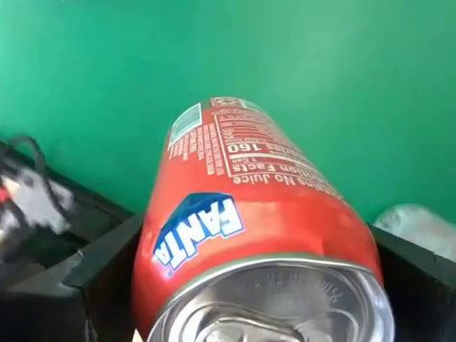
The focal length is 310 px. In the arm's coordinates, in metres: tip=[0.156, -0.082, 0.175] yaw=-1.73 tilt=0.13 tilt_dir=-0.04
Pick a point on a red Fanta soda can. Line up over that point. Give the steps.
Red Fanta soda can: at (259, 241)
Where the gripper would land: (247, 227)
Gap right in the picture ≈ -0.001 m
Gap up in the picture ≈ 0.017 m, after correcting for the viewing angle (in raw pixels, the point is below the landing spot)
Picture right, in the arm's axes = (cos(yaw), sin(yaw)) = (cos(-1.73), sin(-1.73)) = (-0.159, -0.987)
Picture up, in the arm's axes = (-sin(yaw), cos(yaw)) = (0.987, -0.159)
Move = gap right * picture right + gap up * picture up = -0.001 * (-0.159, -0.987) + 0.017 * (0.987, -0.159) = (0.017, -0.002) m
Target = tip + move = (0.156, -0.082) + (0.017, -0.002) = (0.173, -0.084) m
Distance to move = sqrt(0.017^2 + (-0.002)^2) = 0.017 m
Lined up to begin with (within 0.02 m)? 0.017 < 0.02, so yes
